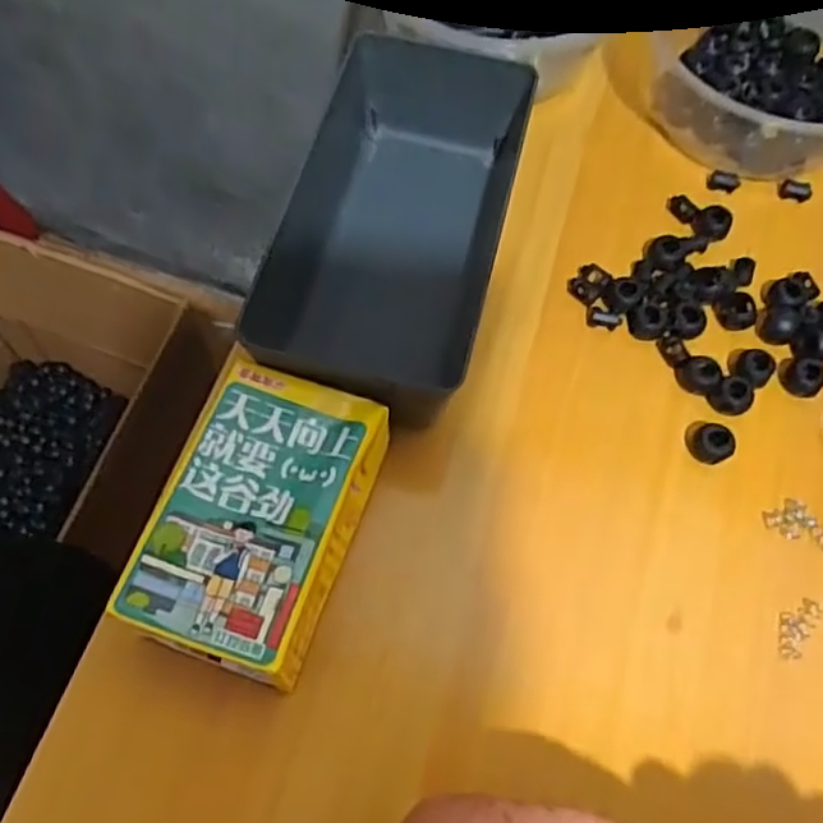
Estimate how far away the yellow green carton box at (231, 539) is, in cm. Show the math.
Edge pixels: (309, 381), (195, 657)
Real size ≈ 11.3 cm
Apparent size = √((309 - 195)² + (657 - 381)²) = 299 px
Focal length ≈ 780 px
Distance from the camera = focal length · real size / apparent size = 780 · 11.3 / 299 = 29.5 cm
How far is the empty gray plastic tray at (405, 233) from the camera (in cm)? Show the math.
Edge pixels: (461, 50), (333, 387)
Real size ≈ 16.6 cm
Apparent size = √((461 - 333)² + (387 - 50)²) = 360 px
Distance from the camera = focal length · real size / apparent size = 780 · 16.6 / 360 = 36.0 cm
